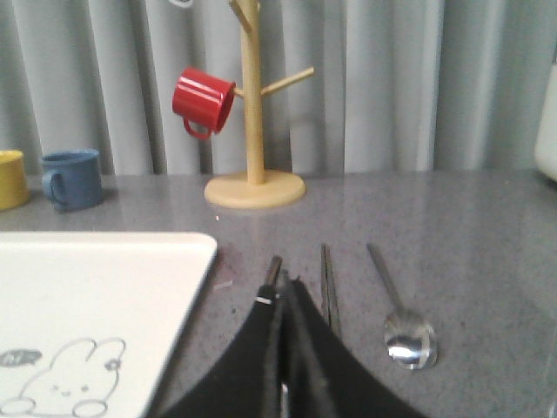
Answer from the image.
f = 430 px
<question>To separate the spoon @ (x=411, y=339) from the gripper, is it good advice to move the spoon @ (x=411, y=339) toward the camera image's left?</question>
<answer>no</answer>
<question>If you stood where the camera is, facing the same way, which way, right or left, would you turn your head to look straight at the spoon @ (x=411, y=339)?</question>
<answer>right</answer>
